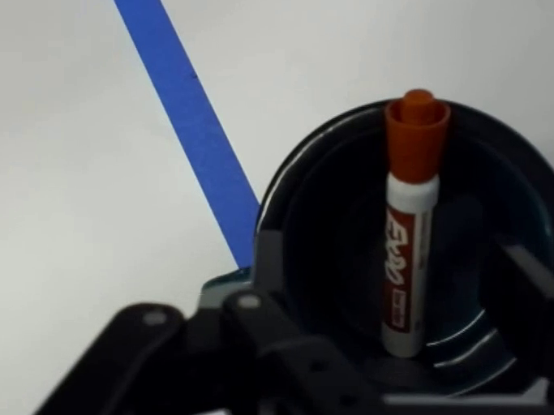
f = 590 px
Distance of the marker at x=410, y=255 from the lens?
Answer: Looking through the camera, the marker at x=410, y=255 is about 21.0 cm away.
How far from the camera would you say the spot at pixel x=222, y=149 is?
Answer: The photo places the spot at pixel x=222, y=149 at a depth of 30.7 cm.
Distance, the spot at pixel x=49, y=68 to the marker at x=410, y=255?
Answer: The straight-line distance between the spot at pixel x=49, y=68 and the marker at x=410, y=255 is 23.5 cm.
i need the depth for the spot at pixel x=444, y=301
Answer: The distance from the camera to the spot at pixel x=444, y=301 is 25.2 cm.
